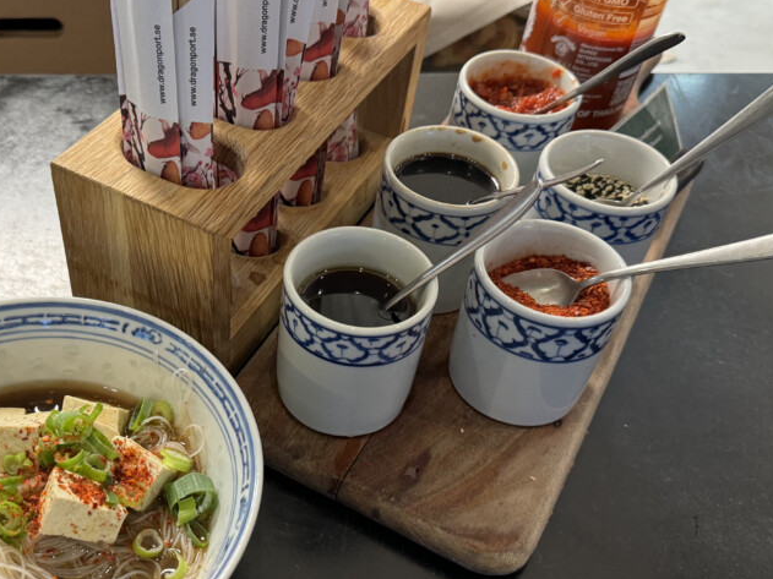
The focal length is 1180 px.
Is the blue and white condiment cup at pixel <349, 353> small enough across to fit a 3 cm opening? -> No
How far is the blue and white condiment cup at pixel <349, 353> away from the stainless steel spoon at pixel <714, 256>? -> 15.2 cm
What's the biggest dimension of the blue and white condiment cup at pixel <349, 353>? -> 7.9 cm
